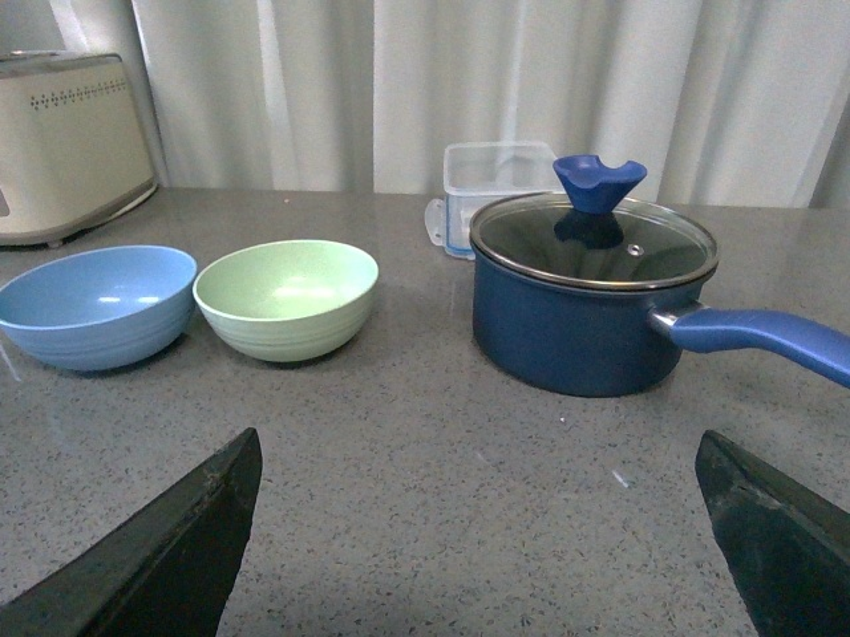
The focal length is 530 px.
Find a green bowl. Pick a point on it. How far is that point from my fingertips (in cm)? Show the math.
Where the fingertips would meet: pixel (466, 443), depth ≈ 10.0 cm
Green bowl: pixel (284, 301), depth ≈ 44.7 cm
Ahead = object depth − fingertip depth = 44.7 − 10.0 = 34.7 cm
Right of the fingertips ≈ -12.7 cm
Down from the fingertips ≈ -4.2 cm
Straight-line distance = √(ahead² + right² + down²) = √(34.7² + (-12.7)² + (-4.2)²) = 37.2 cm
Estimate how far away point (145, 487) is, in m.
0.292
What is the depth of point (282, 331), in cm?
34.6
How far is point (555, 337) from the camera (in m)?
0.339
